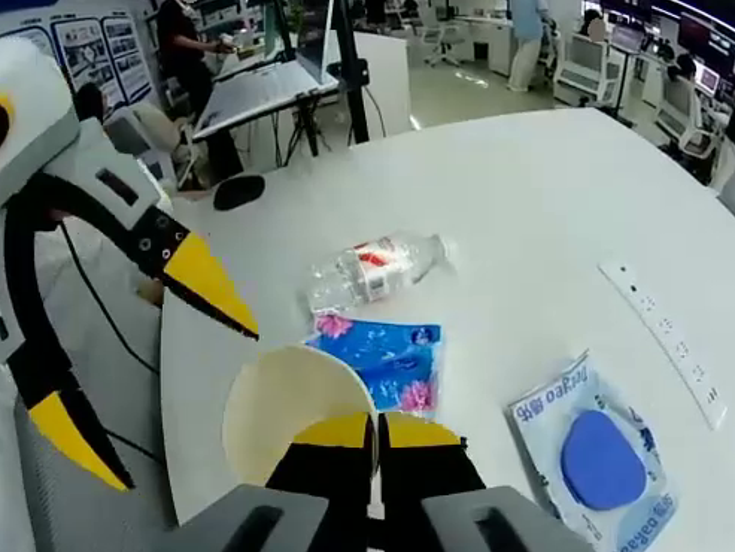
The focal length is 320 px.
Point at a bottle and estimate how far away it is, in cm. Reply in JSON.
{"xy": [368, 272], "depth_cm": 31.2}
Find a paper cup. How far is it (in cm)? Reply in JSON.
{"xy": [295, 385], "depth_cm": 12.5}
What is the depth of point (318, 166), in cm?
56.2
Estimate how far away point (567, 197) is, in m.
0.435
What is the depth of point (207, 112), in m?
0.509
